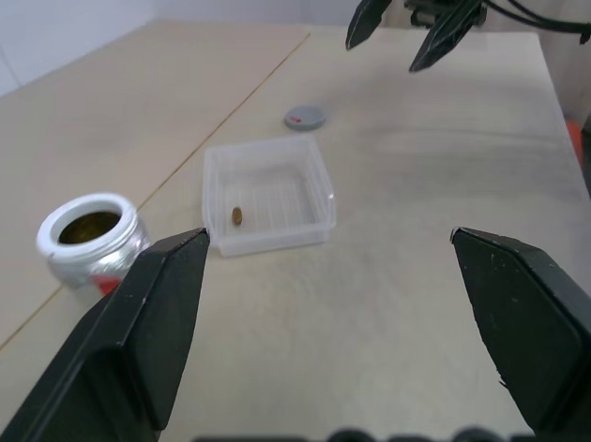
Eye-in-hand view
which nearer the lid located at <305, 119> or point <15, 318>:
point <15, 318>
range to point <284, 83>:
0.560 meters
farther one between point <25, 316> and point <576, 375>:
point <25, 316>
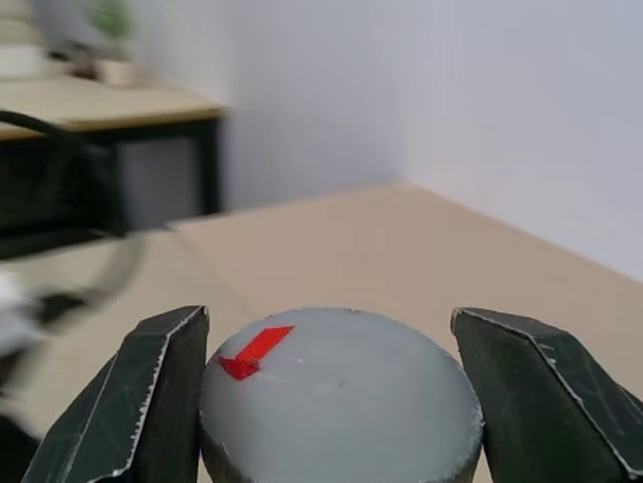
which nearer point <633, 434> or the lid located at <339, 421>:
point <633, 434>
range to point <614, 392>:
0.068 meters
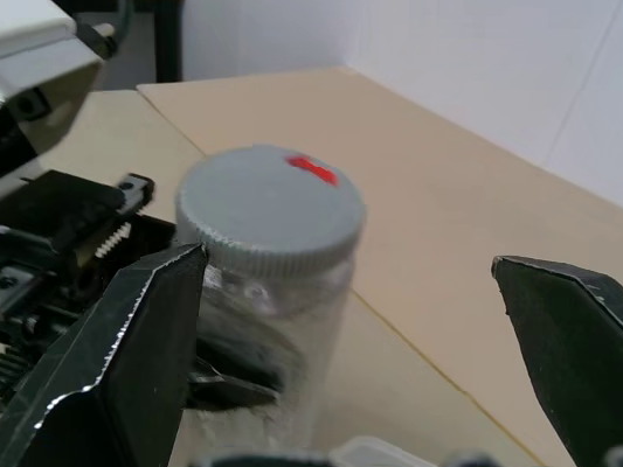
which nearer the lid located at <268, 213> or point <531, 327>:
point <531, 327>
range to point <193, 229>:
0.115 meters
